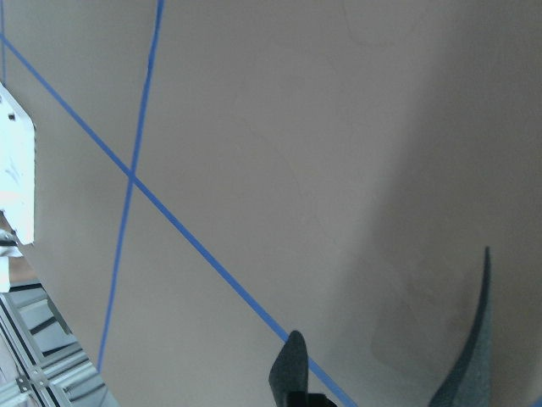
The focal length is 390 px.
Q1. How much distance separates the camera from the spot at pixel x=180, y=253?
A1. 42.4cm

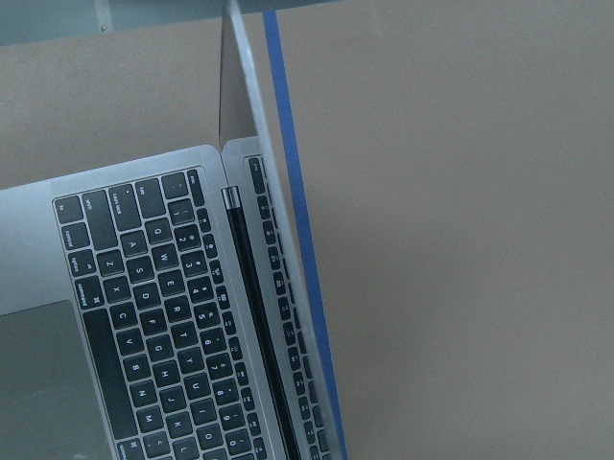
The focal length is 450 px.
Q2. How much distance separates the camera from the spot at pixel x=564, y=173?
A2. 35.0cm

